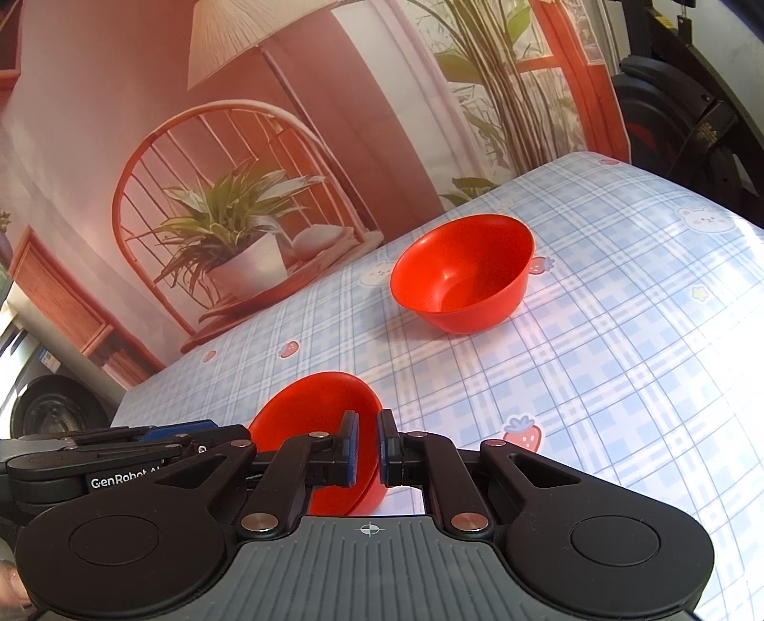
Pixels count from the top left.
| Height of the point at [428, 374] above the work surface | 0 millimetres |
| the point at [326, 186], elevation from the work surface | 75 millimetres |
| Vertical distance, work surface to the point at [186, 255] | 118 millimetres |
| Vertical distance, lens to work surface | 204 millimetres |
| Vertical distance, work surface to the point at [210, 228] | 129 millimetres |
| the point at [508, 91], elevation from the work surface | 88 millimetres |
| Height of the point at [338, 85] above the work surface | 204 millimetres |
